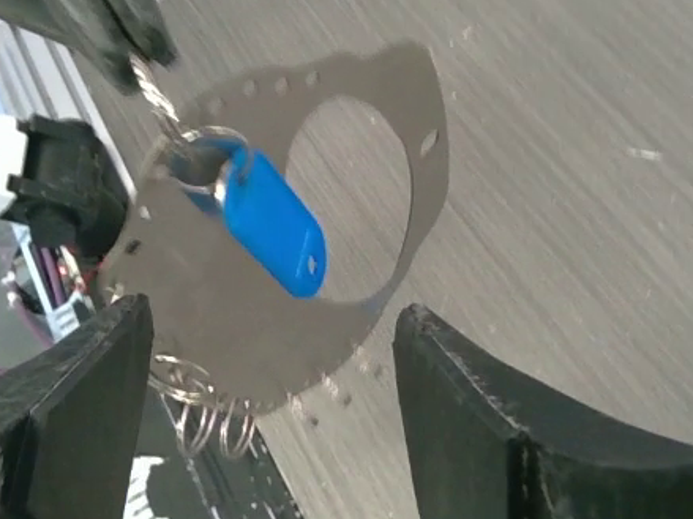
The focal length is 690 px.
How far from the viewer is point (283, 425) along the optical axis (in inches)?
21.13

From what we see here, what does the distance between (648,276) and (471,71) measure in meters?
0.226

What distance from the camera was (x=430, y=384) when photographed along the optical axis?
0.115m

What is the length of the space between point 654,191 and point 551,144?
0.085 m

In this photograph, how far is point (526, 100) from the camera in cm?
59.0

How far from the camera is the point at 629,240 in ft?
1.761

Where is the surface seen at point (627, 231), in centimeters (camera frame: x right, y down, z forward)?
(21.2, -2.2, 54.0)

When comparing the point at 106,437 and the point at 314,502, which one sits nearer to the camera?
the point at 106,437

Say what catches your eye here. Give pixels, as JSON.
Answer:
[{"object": "small ring", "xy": [199, 150]}]

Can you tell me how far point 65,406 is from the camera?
8.9 cm

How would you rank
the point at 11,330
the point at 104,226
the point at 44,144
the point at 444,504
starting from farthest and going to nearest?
the point at 11,330, the point at 104,226, the point at 44,144, the point at 444,504

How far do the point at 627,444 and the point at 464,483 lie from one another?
0.028 metres

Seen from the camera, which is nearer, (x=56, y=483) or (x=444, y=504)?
(x=56, y=483)

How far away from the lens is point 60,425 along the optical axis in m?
0.088

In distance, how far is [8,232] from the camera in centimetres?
64.0

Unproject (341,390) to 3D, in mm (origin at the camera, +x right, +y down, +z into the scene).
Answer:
(-5, 101, 537)

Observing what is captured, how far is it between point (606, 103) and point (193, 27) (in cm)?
40.1

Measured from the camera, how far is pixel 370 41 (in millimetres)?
637
